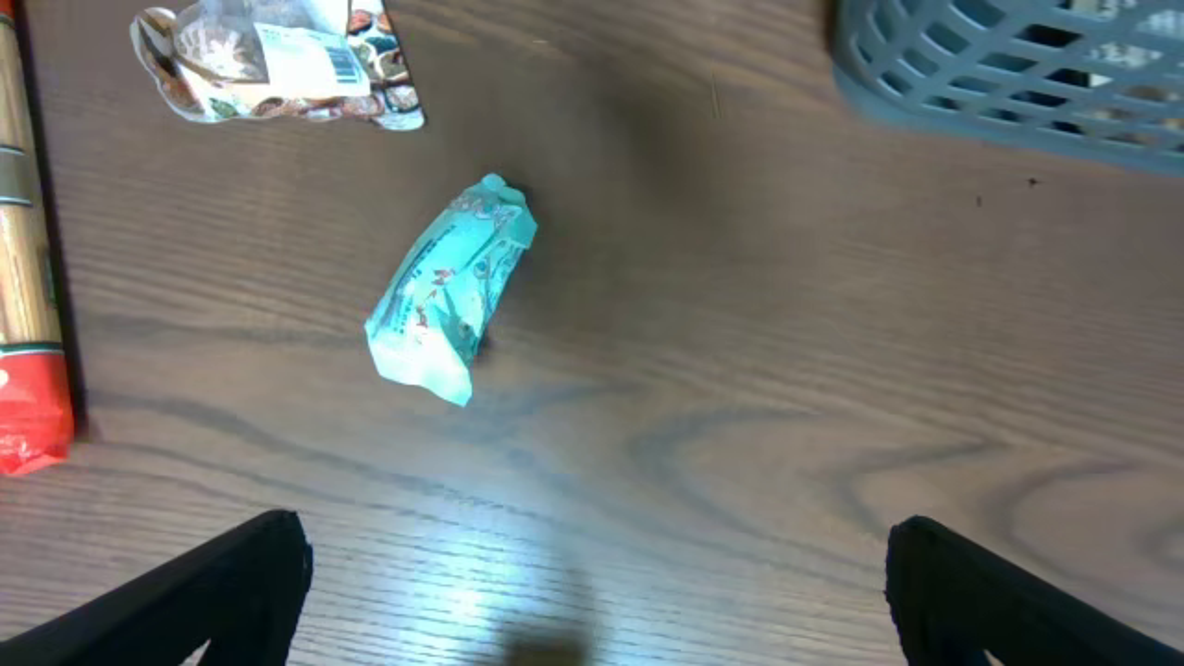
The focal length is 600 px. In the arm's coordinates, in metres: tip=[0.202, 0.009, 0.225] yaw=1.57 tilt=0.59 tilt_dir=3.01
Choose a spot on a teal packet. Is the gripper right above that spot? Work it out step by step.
Teal packet: pixel (430, 320)
Where the gripper would land: (554, 449)
Error right in the image ≈ -0.060 m
Error up in the image ≈ 0.061 m
Image right, in the arm's axes = (cos(yaw), sin(yaw)) = (cos(1.57), sin(1.57)) = (0.001, 1.000)
Image up, in the arm's axes = (-sin(yaw), cos(yaw)) = (-1.000, 0.001)
Move = error right × image right + error up × image up = -0.060 × (0.001, 1.000) + 0.061 × (-1.000, 0.001) = (-0.061, -0.060) m
Target = tip + move = (0.202, 0.009) + (-0.061, -0.060) = (0.141, -0.051) m
Length of the move = √((-0.061)² + (-0.060)²) = 0.086 m
Lined up (within 0.02 m)? 0.086 ≥ 0.02, so no
